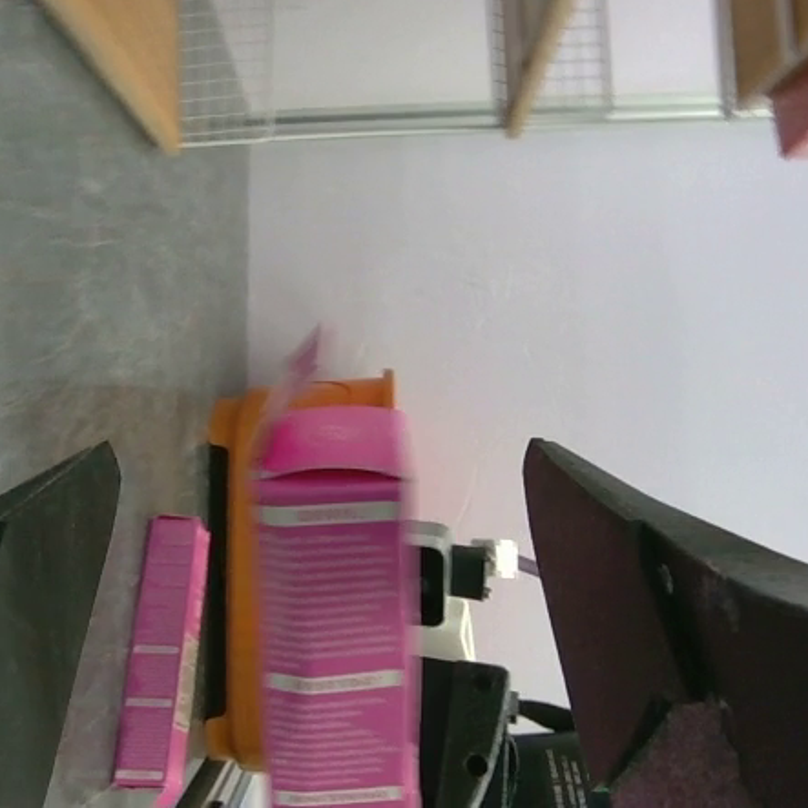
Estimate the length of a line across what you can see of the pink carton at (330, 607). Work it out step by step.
Real size ≈ 3.0 cm
Edges: (264, 610), (415, 605)
Size in the image = √((415 − 264)² + (610 − 605)²) = 151 px
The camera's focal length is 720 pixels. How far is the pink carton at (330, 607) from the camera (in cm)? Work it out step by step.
Distance = focal length × real size / size in the image = 720 × 3.0 / 151 = 14.3 cm
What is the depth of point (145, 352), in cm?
47.5
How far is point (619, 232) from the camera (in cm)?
89.1
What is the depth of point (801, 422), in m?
0.850
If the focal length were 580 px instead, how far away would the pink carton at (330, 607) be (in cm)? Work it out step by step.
Distance = focal length × real size / size in the image = 580 × 3.0 / 151 = 11.5 cm
